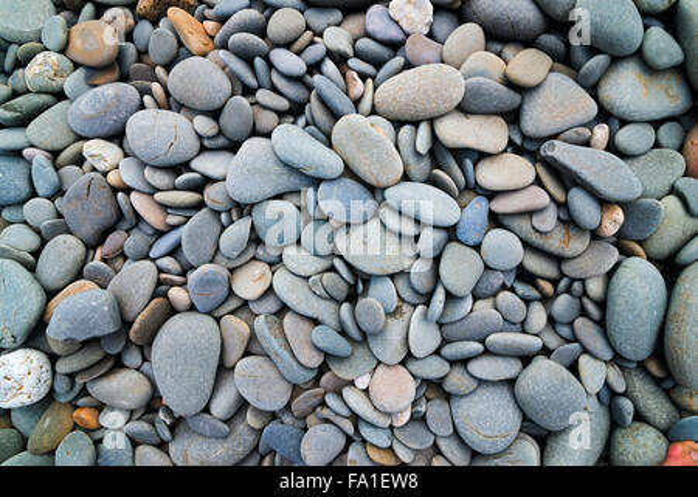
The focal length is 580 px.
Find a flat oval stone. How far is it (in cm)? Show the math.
Position in the image: (635, 308)
Edges: (632, 359), (639, 258)
Apparent size = √((639 − 632)² + (359 − 258)²) = 101 px
True size ≈ 9.4 cm
Distance from the camera = focal length × true size ÷ apparent size = 580 × 9.4 ÷ 101 = 54.0 cm
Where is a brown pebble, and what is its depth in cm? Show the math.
Position in the image: (233, 339)
Edges: (231, 367), (234, 316)
Apparent size = √((234 − 231)² + (367 − 316)²) = 51 px
True size ≈ 5.0 cm
Distance from the camera = focal length × true size ÷ apparent size = 580 × 5.0 ÷ 51 = 56.9 cm
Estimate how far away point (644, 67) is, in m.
0.557
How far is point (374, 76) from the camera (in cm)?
57.9
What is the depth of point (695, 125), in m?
0.571
